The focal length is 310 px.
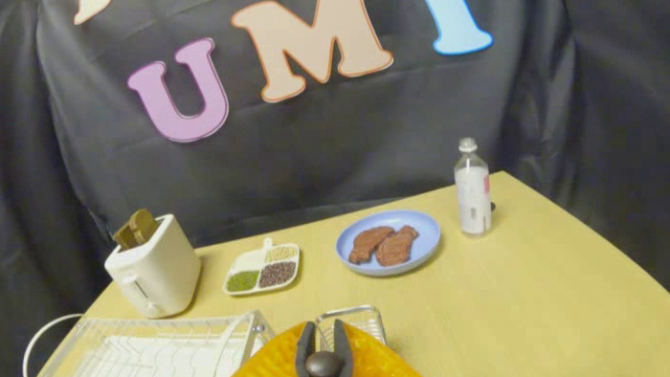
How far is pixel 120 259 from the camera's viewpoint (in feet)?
1.595

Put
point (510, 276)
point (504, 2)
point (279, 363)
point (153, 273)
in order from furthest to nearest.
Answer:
point (504, 2) > point (153, 273) > point (510, 276) > point (279, 363)

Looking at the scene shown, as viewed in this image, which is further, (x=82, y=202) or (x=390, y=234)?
(x=82, y=202)

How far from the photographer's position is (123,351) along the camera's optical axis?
0.416 meters

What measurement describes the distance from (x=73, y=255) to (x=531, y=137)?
5.045 ft

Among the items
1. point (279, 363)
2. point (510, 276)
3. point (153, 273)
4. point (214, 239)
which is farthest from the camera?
point (214, 239)

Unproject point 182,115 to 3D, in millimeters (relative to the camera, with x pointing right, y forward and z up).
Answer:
(-450, 832, 255)

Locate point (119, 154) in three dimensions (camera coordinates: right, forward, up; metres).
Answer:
(-0.714, 0.860, 0.140)

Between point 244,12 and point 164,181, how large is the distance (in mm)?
643

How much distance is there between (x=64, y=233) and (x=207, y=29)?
0.892 meters

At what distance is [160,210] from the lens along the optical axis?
37.15 inches

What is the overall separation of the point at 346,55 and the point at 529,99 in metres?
0.546

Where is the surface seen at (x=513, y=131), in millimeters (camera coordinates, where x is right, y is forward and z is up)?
(515, 789, 194)

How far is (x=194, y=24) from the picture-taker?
0.725 meters

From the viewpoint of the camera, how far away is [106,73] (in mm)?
756

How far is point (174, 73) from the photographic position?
780 mm

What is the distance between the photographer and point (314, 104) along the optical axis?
0.827m

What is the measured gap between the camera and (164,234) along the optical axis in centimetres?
57.2

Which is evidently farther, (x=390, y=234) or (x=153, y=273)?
(x=390, y=234)

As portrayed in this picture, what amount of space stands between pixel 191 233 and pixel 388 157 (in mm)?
702

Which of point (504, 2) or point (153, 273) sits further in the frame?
point (504, 2)

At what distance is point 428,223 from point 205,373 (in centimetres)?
50.8

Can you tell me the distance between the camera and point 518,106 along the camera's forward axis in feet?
2.508
